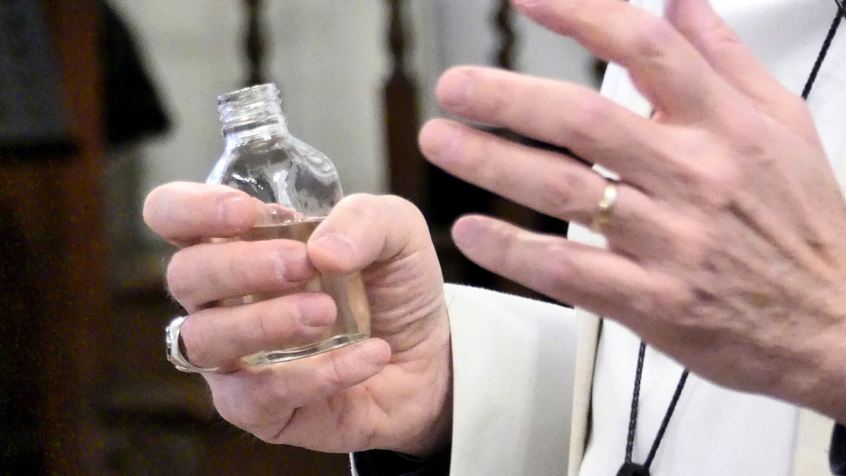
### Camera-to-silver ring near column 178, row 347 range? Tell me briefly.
It's about 36.2 centimeters away.

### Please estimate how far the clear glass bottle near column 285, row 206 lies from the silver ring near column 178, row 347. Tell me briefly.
About 6.4 centimeters.

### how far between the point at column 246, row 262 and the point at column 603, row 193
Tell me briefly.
Somewhere around 12.6 centimeters.

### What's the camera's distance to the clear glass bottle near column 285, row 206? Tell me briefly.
It's about 38.3 centimeters away.

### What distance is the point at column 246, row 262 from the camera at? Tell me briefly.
33.8 centimeters.

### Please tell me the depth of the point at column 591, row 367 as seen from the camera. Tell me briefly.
Around 41.2 centimeters.

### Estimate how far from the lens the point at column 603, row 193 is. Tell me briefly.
About 27.0 centimeters.

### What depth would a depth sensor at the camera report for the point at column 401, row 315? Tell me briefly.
About 39.8 centimeters from the camera.

